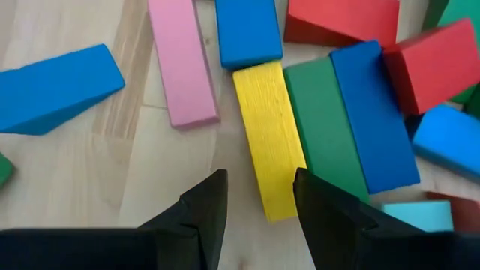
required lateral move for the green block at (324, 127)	Right.
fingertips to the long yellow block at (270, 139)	2.1 cm.
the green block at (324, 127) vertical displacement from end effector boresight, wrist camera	Up by 1.8 cm.
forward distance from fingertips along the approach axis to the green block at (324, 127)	1.6 cm.
